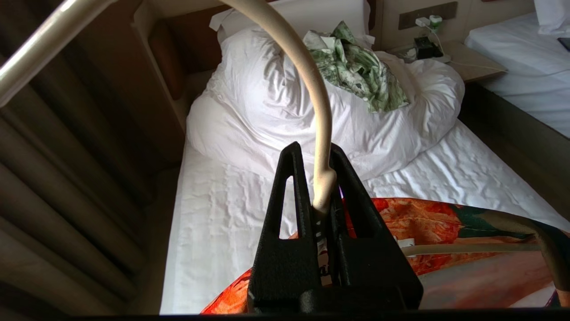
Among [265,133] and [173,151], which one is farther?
[173,151]

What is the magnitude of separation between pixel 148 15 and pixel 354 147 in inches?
47.14

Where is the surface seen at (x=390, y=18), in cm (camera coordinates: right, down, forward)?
(63.7, -86.6, 171.2)

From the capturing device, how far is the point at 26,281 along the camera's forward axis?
1.07 meters

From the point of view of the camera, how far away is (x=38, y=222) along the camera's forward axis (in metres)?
1.21

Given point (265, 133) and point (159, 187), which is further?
point (159, 187)

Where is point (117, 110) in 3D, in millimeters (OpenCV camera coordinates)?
(-1090, -343, 1886)

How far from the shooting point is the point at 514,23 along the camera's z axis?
5.654 ft

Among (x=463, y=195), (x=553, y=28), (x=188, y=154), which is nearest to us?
(x=463, y=195)

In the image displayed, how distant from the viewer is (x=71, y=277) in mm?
1229

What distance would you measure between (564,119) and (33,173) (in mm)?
2443

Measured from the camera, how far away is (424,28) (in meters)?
1.76

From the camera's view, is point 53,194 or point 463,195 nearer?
point 463,195

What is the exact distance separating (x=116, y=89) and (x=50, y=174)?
70.5 centimetres

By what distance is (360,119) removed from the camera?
92.3 centimetres

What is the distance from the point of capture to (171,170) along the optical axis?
2.19 m

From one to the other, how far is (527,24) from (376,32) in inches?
34.16

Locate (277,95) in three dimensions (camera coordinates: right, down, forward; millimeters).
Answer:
(-20, -214, 915)

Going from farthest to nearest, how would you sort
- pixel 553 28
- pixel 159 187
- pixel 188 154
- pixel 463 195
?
1. pixel 159 187
2. pixel 553 28
3. pixel 188 154
4. pixel 463 195

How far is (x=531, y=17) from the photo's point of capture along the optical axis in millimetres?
1744

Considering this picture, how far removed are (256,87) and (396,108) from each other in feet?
1.53

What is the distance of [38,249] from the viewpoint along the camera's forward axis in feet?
3.82

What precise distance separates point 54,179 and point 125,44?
0.83m
